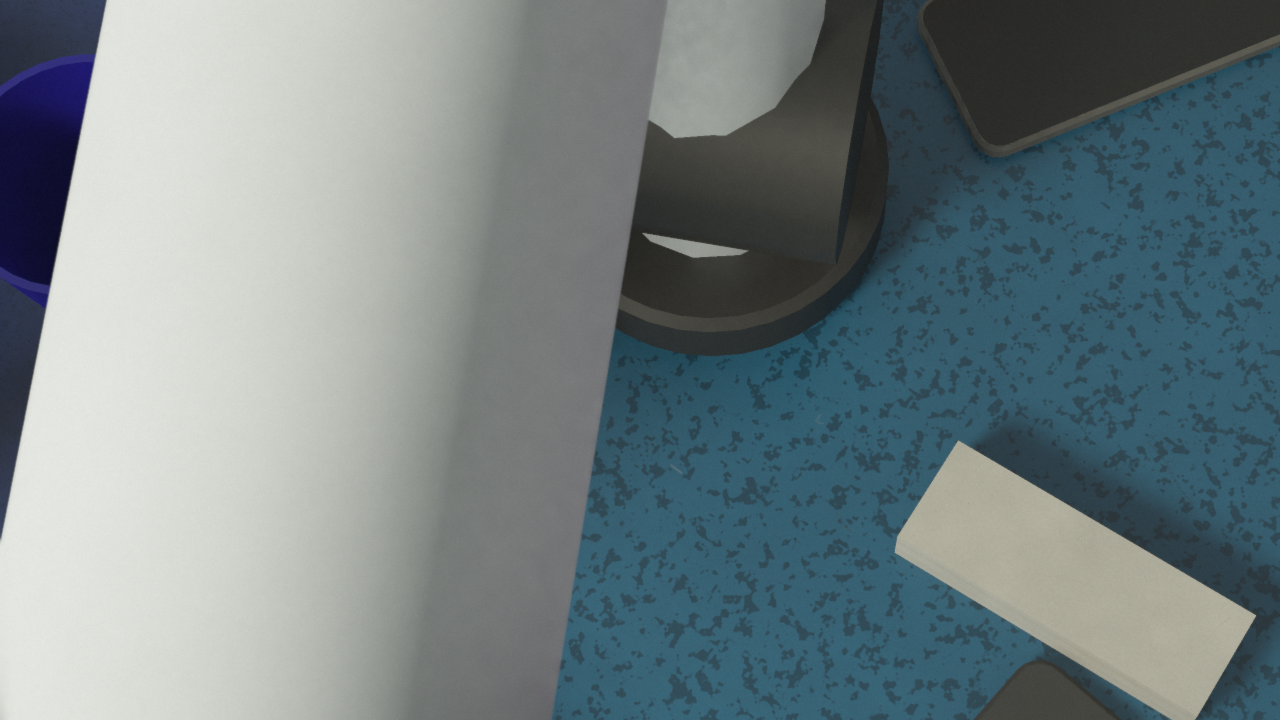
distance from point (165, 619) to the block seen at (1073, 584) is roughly 61 centimetres
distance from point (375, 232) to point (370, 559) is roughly 4 centimetres
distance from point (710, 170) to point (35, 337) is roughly 29 centimetres
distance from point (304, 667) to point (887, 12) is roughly 71 centimetres
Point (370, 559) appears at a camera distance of 30 centimetres.
